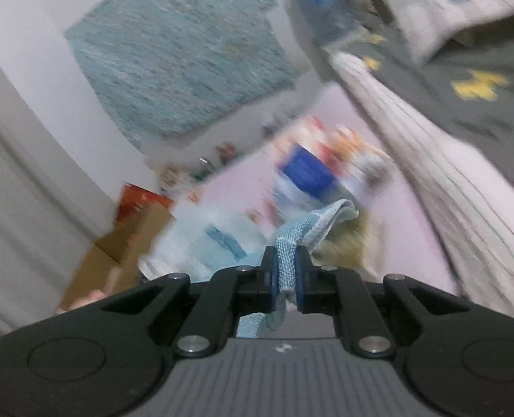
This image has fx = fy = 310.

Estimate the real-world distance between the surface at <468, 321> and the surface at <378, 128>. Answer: 46.9 cm
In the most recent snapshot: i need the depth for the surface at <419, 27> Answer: 51.3 cm
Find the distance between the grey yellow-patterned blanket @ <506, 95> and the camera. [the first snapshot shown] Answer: 29.5 cm
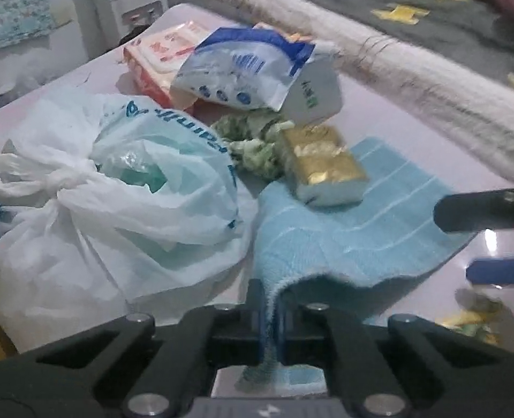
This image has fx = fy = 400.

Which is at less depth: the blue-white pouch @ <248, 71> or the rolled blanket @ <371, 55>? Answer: the blue-white pouch
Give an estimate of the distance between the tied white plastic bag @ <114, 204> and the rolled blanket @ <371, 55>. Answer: 33.4 cm
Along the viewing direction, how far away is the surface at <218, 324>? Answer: 10.0 cm
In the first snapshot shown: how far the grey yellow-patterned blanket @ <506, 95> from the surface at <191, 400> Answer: 46.7 cm
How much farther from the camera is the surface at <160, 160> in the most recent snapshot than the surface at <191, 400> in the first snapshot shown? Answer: 21.5 cm
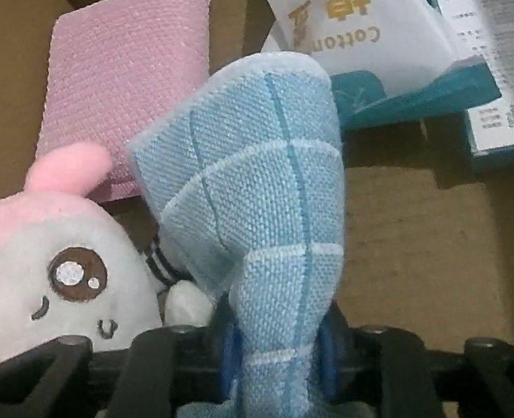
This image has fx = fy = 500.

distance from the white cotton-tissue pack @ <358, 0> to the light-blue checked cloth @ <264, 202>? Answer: 8.6 cm
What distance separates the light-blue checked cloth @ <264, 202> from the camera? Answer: 11.9 cm
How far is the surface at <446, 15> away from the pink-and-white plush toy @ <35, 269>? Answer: 17.0 cm
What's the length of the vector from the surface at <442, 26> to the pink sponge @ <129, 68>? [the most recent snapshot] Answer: 13.4 cm
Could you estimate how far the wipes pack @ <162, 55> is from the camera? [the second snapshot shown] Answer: 45.0 cm
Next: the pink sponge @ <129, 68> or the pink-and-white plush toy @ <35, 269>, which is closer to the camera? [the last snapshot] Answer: the pink-and-white plush toy
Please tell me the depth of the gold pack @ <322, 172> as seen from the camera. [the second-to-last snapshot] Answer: 27.8 cm
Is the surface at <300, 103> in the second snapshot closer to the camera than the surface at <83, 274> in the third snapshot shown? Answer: no
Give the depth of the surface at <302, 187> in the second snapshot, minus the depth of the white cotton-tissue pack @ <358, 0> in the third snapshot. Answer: 11.7 cm
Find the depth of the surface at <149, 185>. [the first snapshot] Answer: 209.1 cm
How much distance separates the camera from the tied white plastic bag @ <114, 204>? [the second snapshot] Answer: 22.8 cm
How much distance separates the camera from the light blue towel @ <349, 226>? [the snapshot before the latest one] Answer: 27.5 cm
